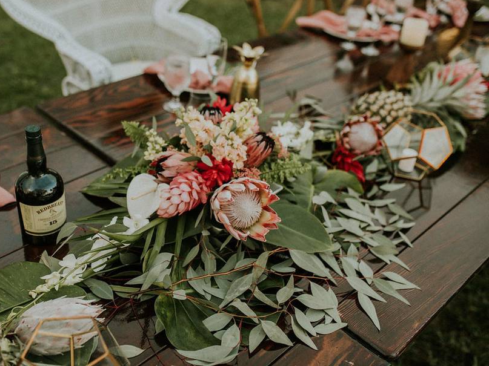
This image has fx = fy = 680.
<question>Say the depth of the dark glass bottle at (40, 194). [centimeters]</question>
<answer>Approximately 147.5cm.</answer>
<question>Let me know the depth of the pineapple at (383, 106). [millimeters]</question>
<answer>About 1953mm from the camera.</answer>
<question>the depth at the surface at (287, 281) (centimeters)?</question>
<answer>Maybe 148.6cm.</answer>
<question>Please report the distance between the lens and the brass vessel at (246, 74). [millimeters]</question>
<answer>Depth: 1964mm.</answer>
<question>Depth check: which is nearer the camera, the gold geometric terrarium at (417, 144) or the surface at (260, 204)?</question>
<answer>Going with the surface at (260, 204).</answer>
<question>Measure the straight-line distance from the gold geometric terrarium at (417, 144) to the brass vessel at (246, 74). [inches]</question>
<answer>20.4in or so.</answer>
